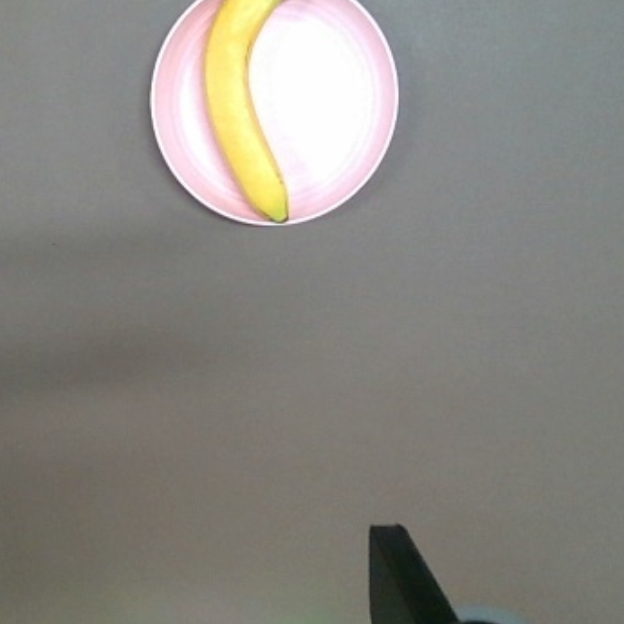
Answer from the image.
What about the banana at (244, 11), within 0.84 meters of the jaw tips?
yes
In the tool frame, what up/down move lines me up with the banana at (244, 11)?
up by 0.220 meters
